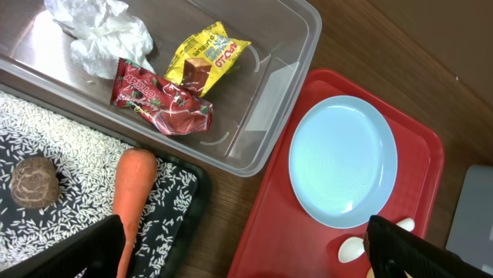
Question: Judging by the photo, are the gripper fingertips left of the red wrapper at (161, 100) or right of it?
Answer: right

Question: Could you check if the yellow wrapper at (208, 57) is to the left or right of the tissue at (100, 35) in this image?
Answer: right

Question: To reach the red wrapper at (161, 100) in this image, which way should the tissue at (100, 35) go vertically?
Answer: down

